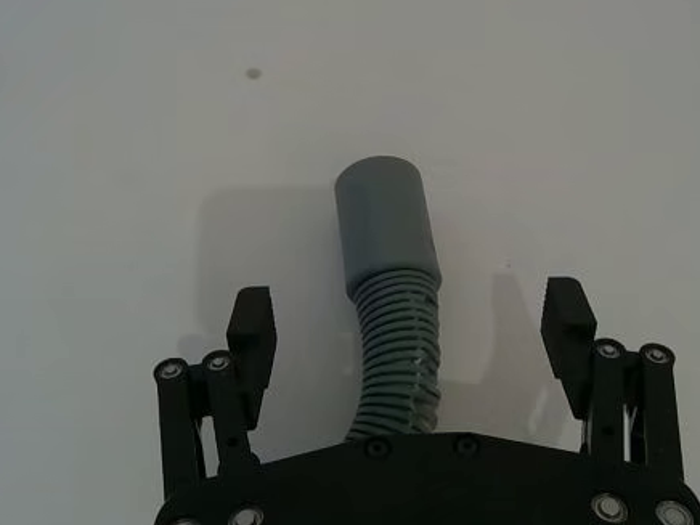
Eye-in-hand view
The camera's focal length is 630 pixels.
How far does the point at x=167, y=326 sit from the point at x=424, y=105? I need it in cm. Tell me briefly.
Roughly 13.2cm in a straight line.

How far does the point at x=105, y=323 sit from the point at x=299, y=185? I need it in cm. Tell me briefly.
Roughly 8.3cm in a straight line.

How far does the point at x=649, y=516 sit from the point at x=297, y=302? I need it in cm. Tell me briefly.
Roughly 13.6cm in a straight line.

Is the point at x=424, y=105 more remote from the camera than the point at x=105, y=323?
Yes.

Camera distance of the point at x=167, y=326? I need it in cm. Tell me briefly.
I'd say 21.5cm.

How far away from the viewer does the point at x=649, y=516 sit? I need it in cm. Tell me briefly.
That's 10.4cm.

